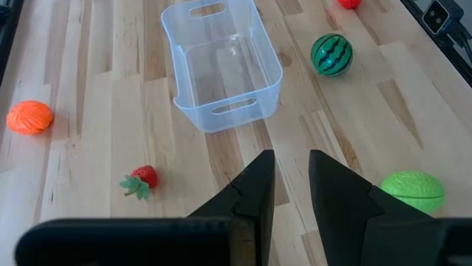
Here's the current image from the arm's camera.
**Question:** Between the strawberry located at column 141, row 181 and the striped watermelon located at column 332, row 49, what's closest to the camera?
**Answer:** the strawberry

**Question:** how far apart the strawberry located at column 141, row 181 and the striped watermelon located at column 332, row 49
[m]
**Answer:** about 0.310 m

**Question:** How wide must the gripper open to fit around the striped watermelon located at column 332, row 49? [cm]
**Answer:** about 5.9 cm

